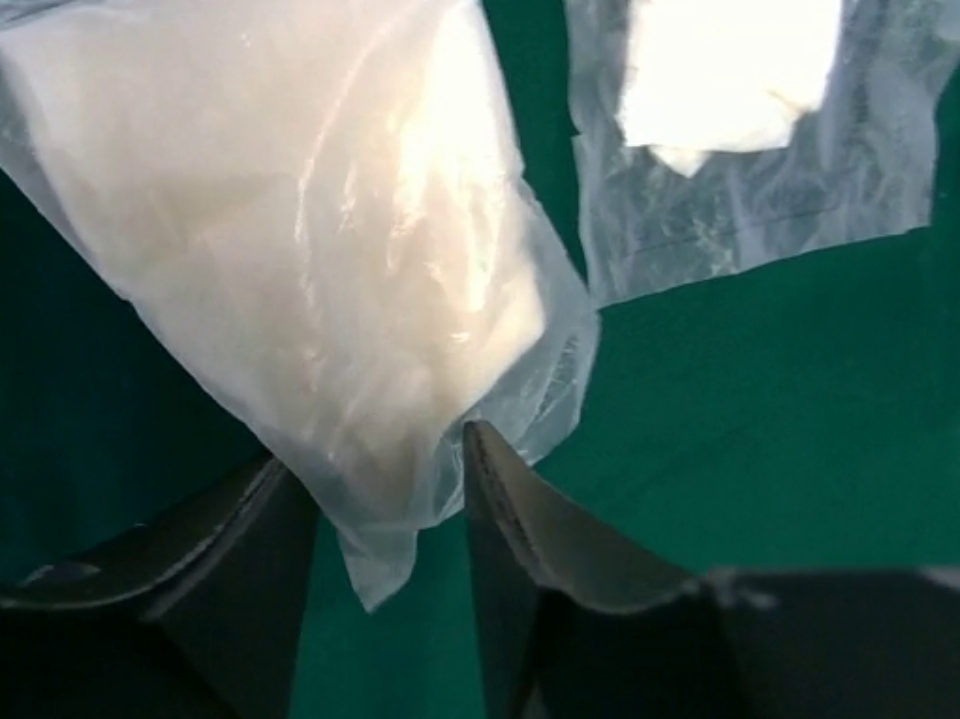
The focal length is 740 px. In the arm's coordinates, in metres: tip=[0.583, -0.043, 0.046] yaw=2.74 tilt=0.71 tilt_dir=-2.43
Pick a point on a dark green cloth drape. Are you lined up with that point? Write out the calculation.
Dark green cloth drape: pixel (812, 410)
Spot straight below the gripper: (394, 433)
Offset right in the image ~ 0.148 m
Offset up in the image ~ -0.022 m (as if seen from straight overhead; perspective puts the point's pixel above the landing spot)
Image right, in the arm's axes = (cos(yaw), sin(yaw)) = (cos(2.74), sin(2.74)) = (-0.920, 0.391)
Image up, in the arm's axes = (-sin(yaw), cos(yaw)) = (-0.391, -0.920)
Move = offset right * image right + offset up * image up = 0.148 * (-0.920, 0.391) + (-0.022) * (-0.391, -0.920) = (-0.128, 0.078) m
Target = tip + move = (0.583, -0.043) + (-0.128, 0.078) = (0.455, 0.035) m
Length of the move = sqrt((-0.128)**2 + 0.078**2) = 0.150 m
Lined up (within 0.02 m)? 0.150 >= 0.02, so no
